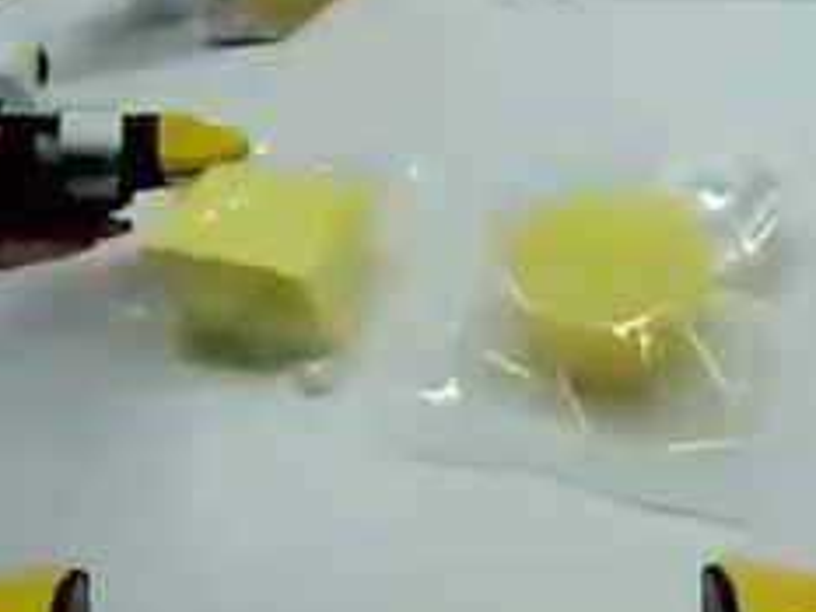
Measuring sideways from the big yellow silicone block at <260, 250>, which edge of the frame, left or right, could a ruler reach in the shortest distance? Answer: Left.
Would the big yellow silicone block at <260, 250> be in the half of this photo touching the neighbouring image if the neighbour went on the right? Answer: No.
